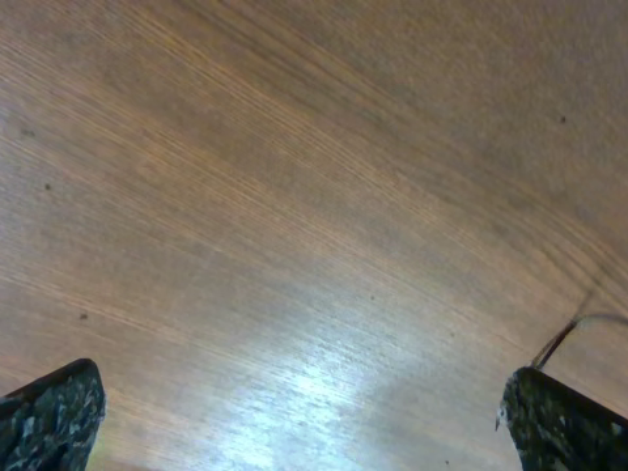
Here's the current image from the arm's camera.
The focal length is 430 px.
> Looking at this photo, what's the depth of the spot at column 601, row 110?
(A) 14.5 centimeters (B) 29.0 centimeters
(B)
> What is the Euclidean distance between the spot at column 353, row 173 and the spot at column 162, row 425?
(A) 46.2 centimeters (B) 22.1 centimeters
(B)
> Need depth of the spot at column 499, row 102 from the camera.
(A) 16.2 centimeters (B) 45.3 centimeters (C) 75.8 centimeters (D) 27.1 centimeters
(D)
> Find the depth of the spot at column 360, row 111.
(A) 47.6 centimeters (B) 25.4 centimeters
(B)
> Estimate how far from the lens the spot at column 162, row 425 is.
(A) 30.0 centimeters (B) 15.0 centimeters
(A)
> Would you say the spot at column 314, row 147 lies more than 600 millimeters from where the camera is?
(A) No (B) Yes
(A)
